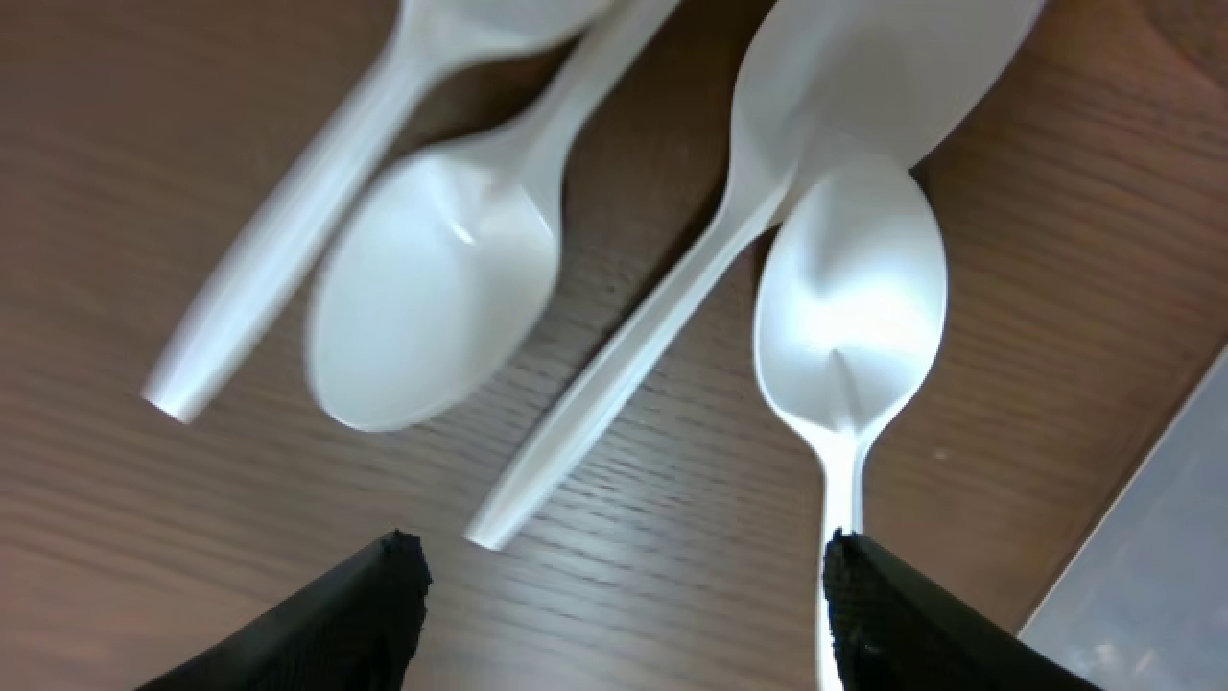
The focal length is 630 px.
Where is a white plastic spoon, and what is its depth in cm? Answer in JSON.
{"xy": [442, 265], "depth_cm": 11.7}
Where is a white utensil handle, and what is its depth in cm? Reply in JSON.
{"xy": [582, 415], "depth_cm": 13.9}
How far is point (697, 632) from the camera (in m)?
0.169
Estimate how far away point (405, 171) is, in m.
0.111
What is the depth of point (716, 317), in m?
0.131
